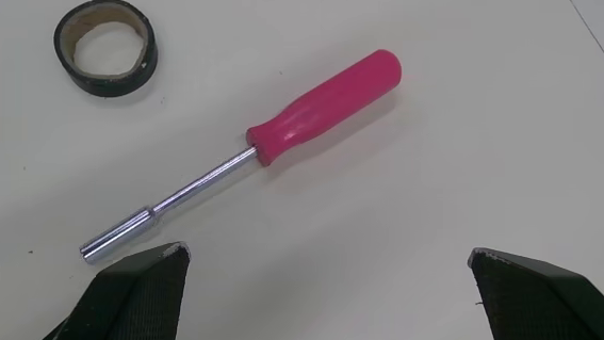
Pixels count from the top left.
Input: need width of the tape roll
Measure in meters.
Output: 0.042 m.
